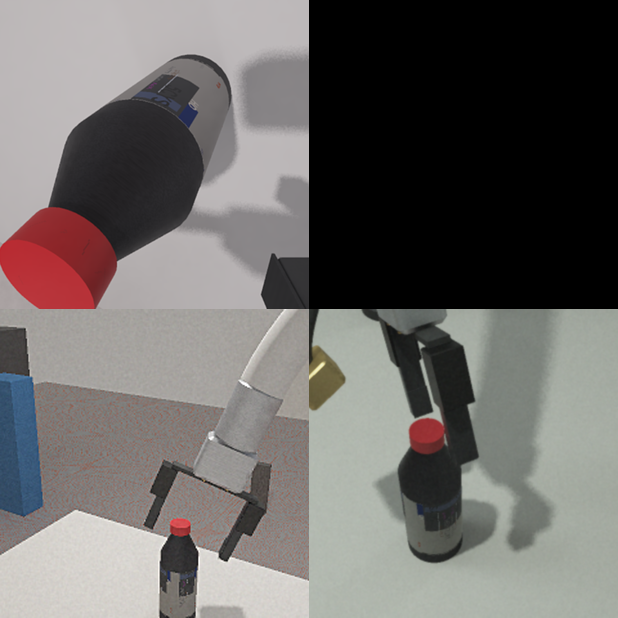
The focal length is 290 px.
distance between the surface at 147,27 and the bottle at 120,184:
145 mm
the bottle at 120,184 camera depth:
87 mm
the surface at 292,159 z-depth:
206 mm
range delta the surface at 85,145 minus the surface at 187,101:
-31 mm
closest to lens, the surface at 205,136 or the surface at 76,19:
the surface at 205,136
